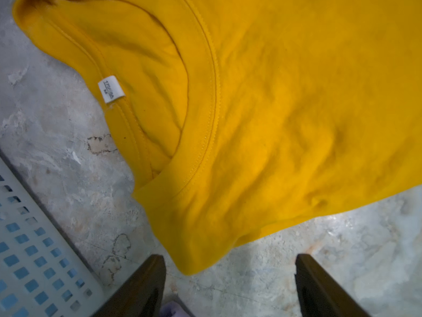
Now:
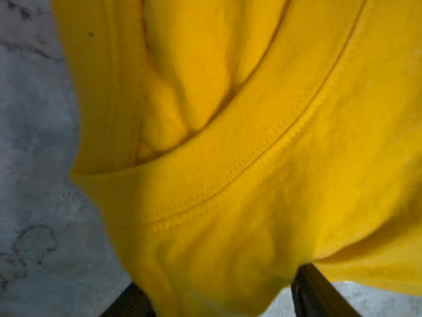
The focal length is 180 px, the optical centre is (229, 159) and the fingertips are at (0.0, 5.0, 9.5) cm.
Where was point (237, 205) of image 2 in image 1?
[204, 182]
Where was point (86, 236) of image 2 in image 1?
[142, 234]
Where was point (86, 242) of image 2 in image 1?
[143, 238]
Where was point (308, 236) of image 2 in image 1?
[246, 188]
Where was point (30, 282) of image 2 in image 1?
[123, 271]
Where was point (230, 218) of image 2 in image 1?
[202, 190]
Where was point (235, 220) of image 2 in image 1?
[205, 192]
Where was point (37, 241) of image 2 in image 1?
[121, 244]
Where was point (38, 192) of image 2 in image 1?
[117, 215]
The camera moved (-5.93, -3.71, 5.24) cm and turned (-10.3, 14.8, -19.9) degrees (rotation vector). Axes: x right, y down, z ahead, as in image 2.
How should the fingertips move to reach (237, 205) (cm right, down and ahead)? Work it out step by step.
In image 1: (204, 182)
Lens distortion: small
Corrected for the turn = (204, 182) rotated by (10.3, -14.8, 19.9) degrees = (153, 131)
Disparity in x = 153 - 237 = -84 px
Pixels from centre = 153 - 229 = -76 px
Depth = (focal length * move right - pixels from centre * move ahead) / disparity = (180 * (-5.93) - (-76) * 5.24) / (-84) = (-1067.4 - (-398.24)) / (-84) = -669.16 / (-84) = 8.0 cm
Right of the camera: about 0.4 cm
Down from the camera: about 1.9 cm
From the fingertips = (right, down, depth) - fingertips = (0.4, 1.9, 8.0) - (0.0, 5.0, 9.5) = (0.4, -3.1, -1.5) cm
Is that point where the fingertips would close? no
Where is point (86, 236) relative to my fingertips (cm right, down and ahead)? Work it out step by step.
In image 1: (142, 234)
Lens distortion: small
Corrected for the turn = (142, 234) rotated by (10.3, -14.8, 19.9) degrees = (62, 163)
Disparity in y = 163 - 236 = -73 px
Pixels from centre = 163 - 159 = 4 px
Depth = (focal length * move down - pixels from centre * move ahead) / disparity = (180 * (-3.71) - 4 * 5.24) / (-73) = (-667.8 - 20.96) / (-73) = -688.76 / (-73) = 9.4 cm
Right of the camera: about -7.6 cm
Down from the camera: about 3.8 cm
From the fingertips = (right, down, depth) - fingertips = (-7.6, 3.8, 9.4) - (0.0, 5.0, 9.5) = (-7.6, -1.2, -0.1) cm
Is that point where the fingertips would close? no
